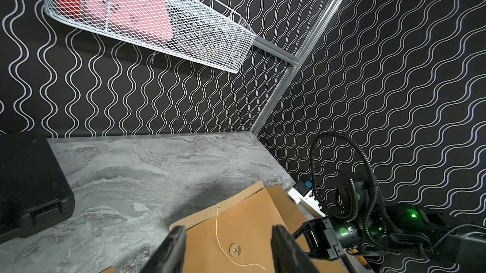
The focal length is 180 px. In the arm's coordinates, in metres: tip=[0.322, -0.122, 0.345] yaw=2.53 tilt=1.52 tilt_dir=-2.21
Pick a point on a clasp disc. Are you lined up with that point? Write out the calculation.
Clasp disc: pixel (235, 250)
Spot straight below the gripper: below the picture
Gap right in the picture ≈ 0.146 m
Gap up in the picture ≈ 0.160 m
Picture right, in the arm's axes = (cos(yaw), sin(yaw)) = (cos(2.53), sin(2.53)) = (-0.819, 0.574)
Picture up, in the arm's axes = (-sin(yaw), cos(yaw)) = (-0.574, -0.819)
Move = gap right × picture right + gap up × picture up = 0.146 × (-0.819, 0.574) + 0.160 × (-0.574, -0.819) = (-0.211, -0.047) m
Target = tip + move = (0.322, -0.122) + (-0.211, -0.047) = (0.111, -0.169) m
Distance to move = √((-0.211)² + (-0.047)²) = 0.216 m
Lined up (within 0.02 m)? 0.216 ≥ 0.02, so no
